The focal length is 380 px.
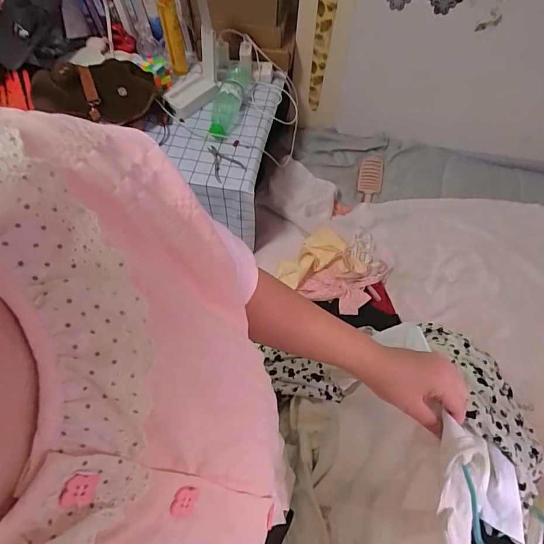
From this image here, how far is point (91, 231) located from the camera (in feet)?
0.632

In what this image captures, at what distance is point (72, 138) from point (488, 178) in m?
1.206

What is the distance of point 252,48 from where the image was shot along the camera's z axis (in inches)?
36.94

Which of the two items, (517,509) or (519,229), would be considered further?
(519,229)

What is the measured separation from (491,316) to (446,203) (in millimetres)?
343

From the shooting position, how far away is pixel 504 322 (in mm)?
967

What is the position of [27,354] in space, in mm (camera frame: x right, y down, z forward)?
(-111, 38, 172)

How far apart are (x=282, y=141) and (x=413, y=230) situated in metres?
0.477

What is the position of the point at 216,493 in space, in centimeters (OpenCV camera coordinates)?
(-3.3, 13.4, 22.8)

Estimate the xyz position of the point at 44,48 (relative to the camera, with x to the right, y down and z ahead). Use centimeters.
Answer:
(-57.4, -56.4, 95.2)

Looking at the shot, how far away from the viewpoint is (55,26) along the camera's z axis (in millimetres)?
904

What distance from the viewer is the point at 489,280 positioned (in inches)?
39.79

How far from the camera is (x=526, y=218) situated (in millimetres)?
1067

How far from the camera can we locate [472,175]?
112.1 centimetres

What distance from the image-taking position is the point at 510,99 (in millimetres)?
1093

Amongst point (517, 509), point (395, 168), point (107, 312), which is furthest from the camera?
point (395, 168)

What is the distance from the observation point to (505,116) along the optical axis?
1.133 m

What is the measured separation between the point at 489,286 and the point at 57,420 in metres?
1.072

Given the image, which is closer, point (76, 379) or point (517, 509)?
point (76, 379)

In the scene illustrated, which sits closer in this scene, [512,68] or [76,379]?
[76,379]

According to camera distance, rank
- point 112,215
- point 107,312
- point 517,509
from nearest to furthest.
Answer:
1. point 107,312
2. point 112,215
3. point 517,509

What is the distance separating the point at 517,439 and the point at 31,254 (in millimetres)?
793

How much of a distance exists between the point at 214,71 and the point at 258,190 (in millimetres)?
361
